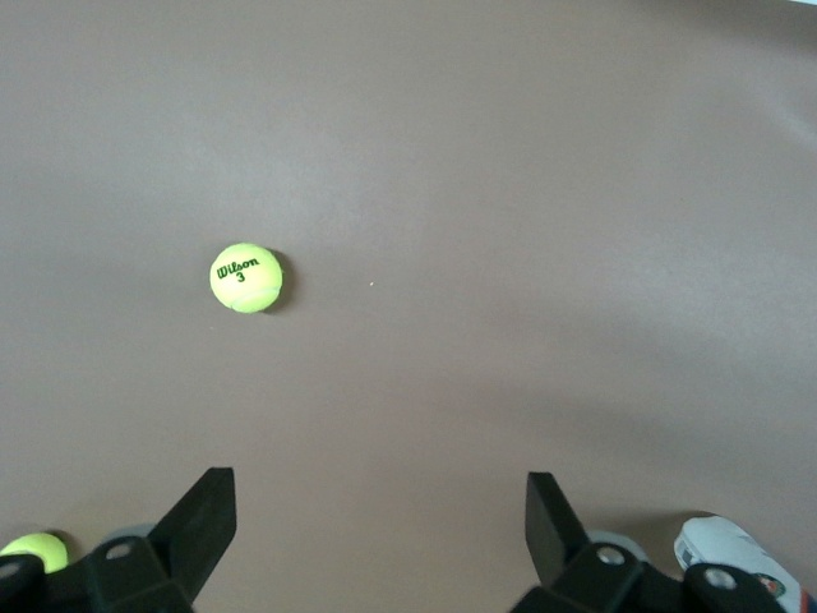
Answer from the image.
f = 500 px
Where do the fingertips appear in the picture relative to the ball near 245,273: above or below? below
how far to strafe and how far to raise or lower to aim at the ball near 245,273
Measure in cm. 14.8 to the left / 7.1 up
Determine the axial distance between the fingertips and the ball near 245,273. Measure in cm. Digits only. 31.2
